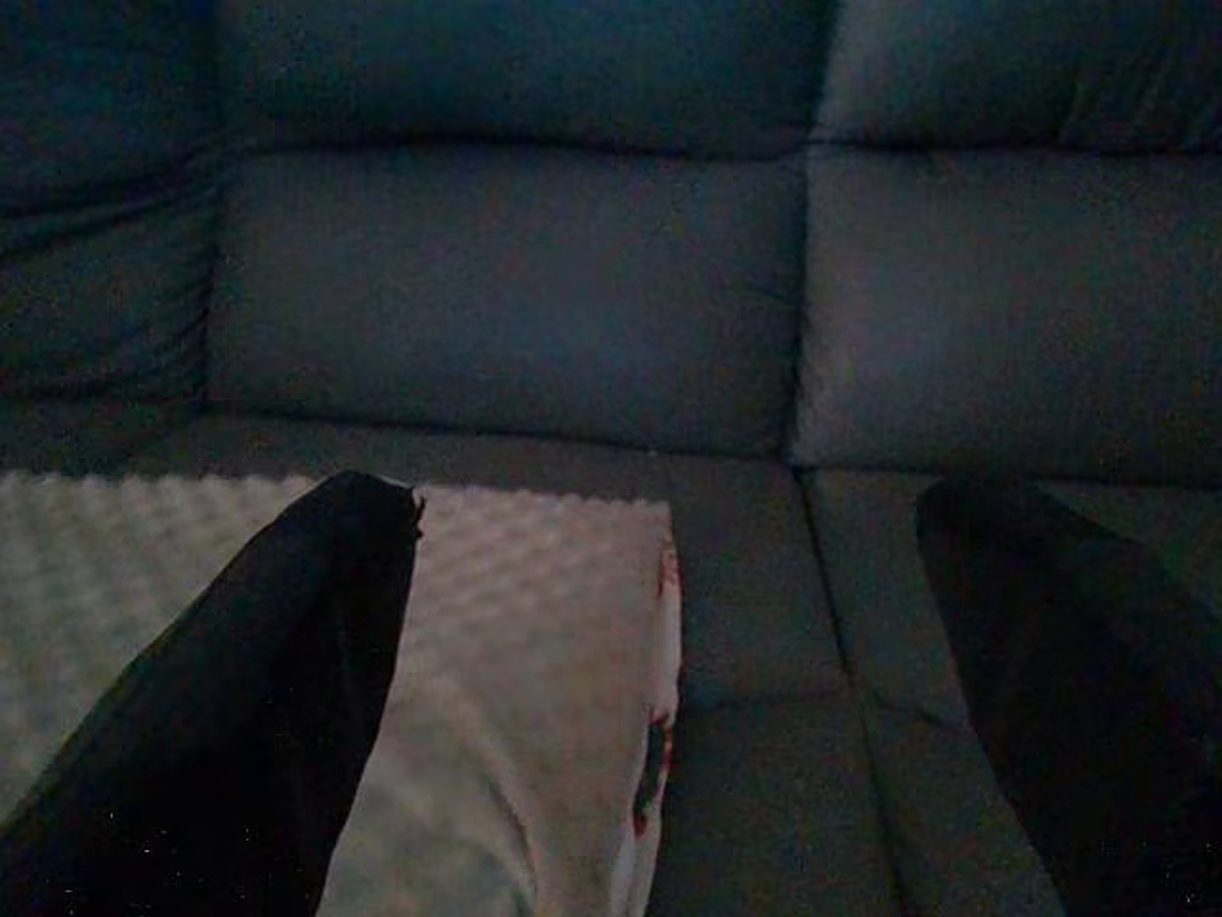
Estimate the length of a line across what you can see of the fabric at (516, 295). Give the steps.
Real span: about 49.4 cm
Edge pixels: (216, 282), (798, 309)
Span in the image = sqrt((798 - 216)^2 + (309 - 282)^2) = 583 px
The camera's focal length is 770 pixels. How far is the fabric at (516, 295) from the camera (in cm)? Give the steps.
Distance = focal length * real span / span in the image = 770 * 49.4 / 583 = 65.2 cm
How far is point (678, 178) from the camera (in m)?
0.62
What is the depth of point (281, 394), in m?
0.65
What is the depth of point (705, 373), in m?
0.62
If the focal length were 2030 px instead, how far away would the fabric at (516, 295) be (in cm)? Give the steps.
Distance = focal length * real span / span in the image = 2030 * 49.4 / 583 = 172.0 cm
